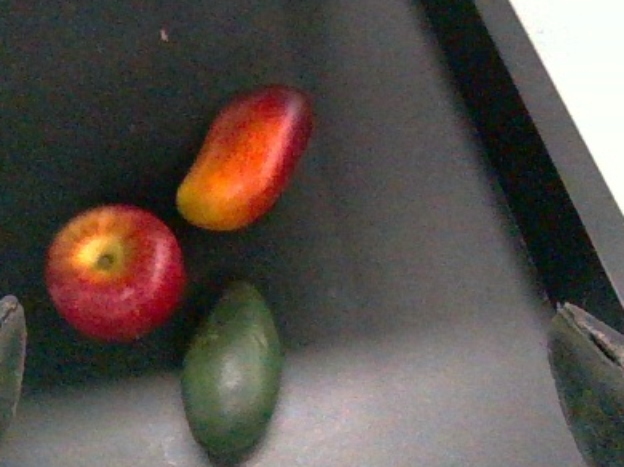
Identify which of the apple at pixel column 117, row 271 and the orange-red fruit at pixel column 247, row 157 is farther from the gripper's fingertips.

The orange-red fruit

Tell me if the green fruit at pixel column 234, row 371 is up or down from the apple at pixel column 117, row 271 in this photo.

Down

In the picture, is the green fruit at pixel column 234, row 371 further left or further right than the apple at pixel column 117, row 271?

Right

